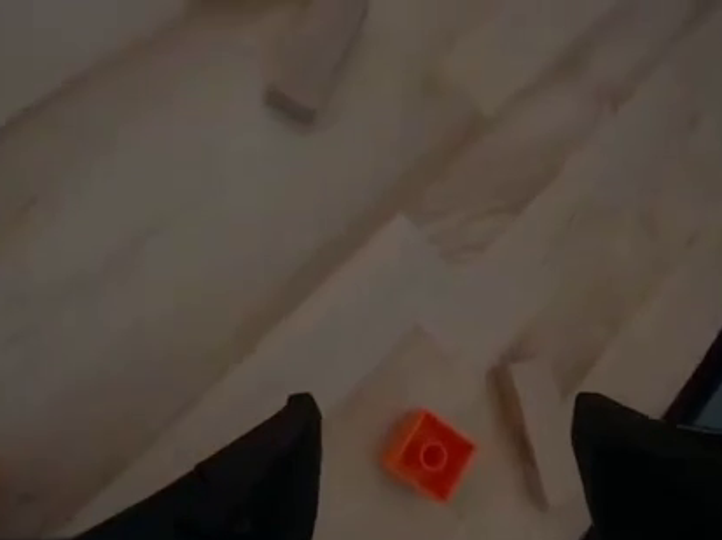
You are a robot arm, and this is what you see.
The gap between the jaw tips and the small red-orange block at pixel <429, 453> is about 16.3 cm.
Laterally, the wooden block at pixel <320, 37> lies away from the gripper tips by 5.0 cm to the left.
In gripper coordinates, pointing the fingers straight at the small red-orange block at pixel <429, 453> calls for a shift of 0.3 cm to the right and 9.5 cm down.
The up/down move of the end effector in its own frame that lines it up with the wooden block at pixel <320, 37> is 9.1 cm up.
